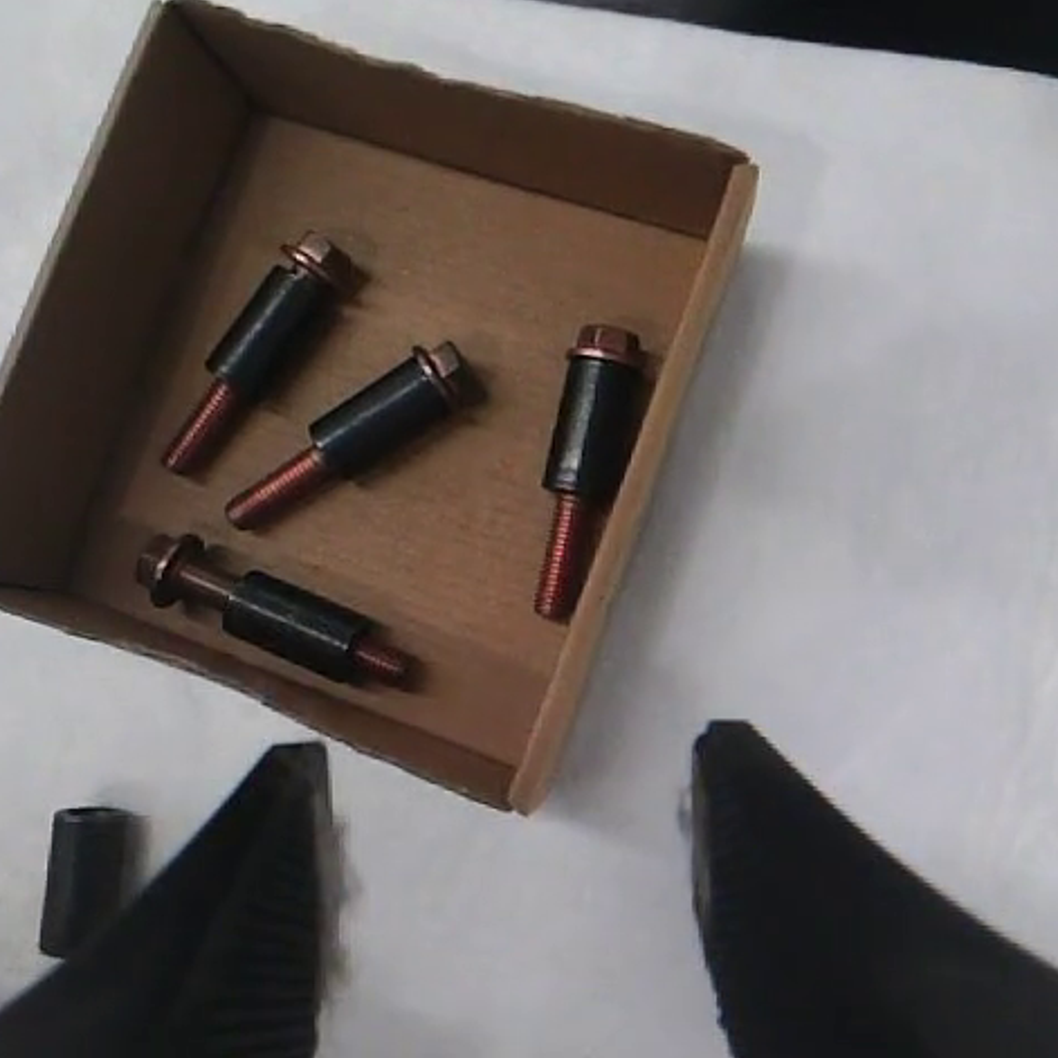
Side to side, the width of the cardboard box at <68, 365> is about 14.7 cm.
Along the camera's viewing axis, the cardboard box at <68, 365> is 27.2 cm out.
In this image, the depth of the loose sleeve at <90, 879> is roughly 27.9 cm.
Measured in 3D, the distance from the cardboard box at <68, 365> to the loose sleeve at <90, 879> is 12.9 cm.
